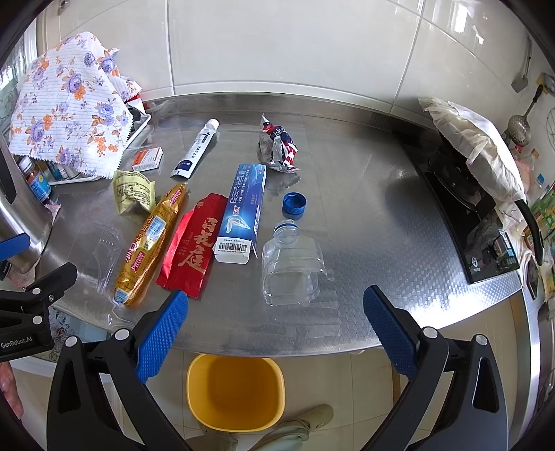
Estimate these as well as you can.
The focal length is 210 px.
**Question:** Moving the yellow wrapper at pixel (143, 252) away from the photo's centre by pushing: which side is the pusher on, left or right?
**Answer:** right

**Question:** Which piece, right or left, would the blue cap at pixel (293, 201) land in if the picture were sliced top to bottom at a point between the yellow wrapper at pixel (143, 252) and the blue cap at pixel (293, 201)?
**Answer:** right

